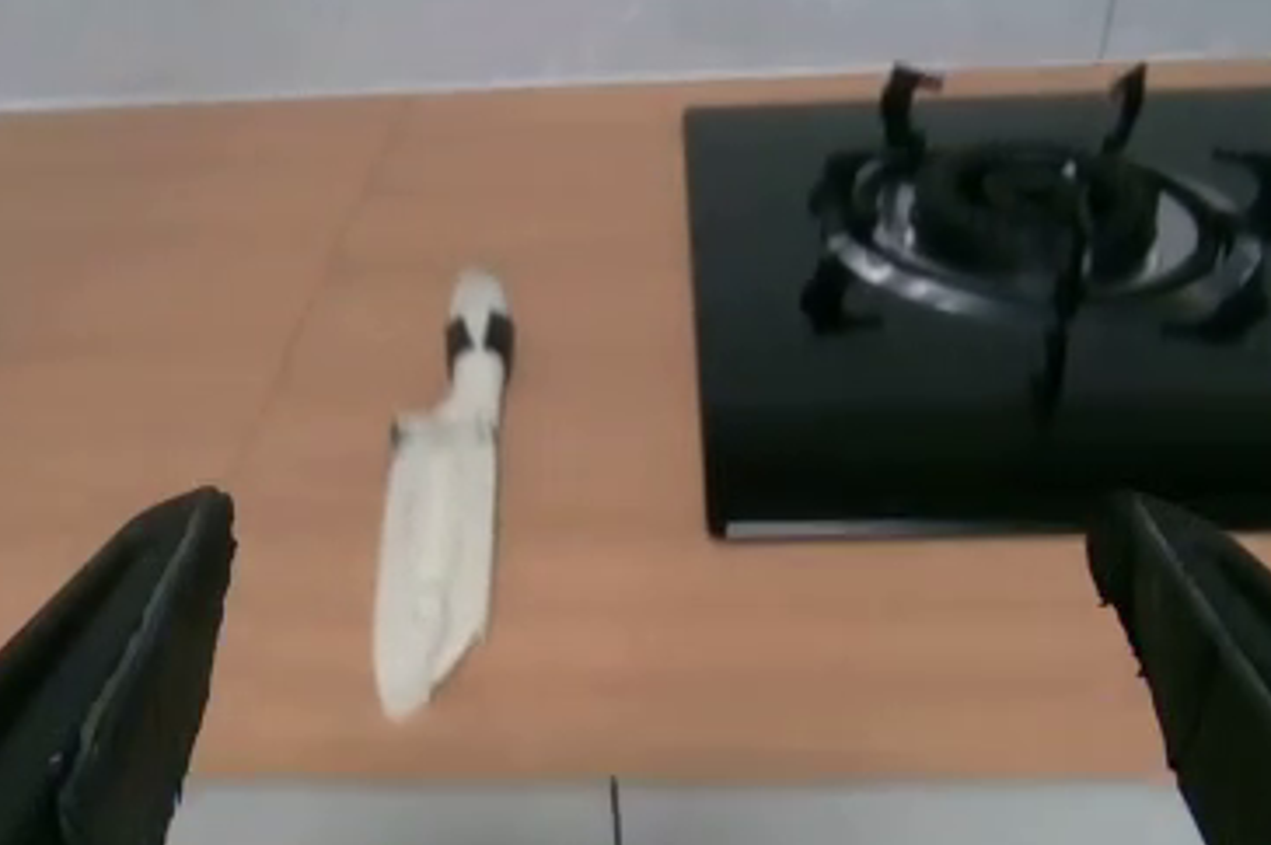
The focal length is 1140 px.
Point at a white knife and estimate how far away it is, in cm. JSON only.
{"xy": [438, 528], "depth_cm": 43.7}
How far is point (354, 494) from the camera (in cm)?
47.7
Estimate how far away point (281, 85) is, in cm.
78.4
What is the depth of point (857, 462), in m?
0.467
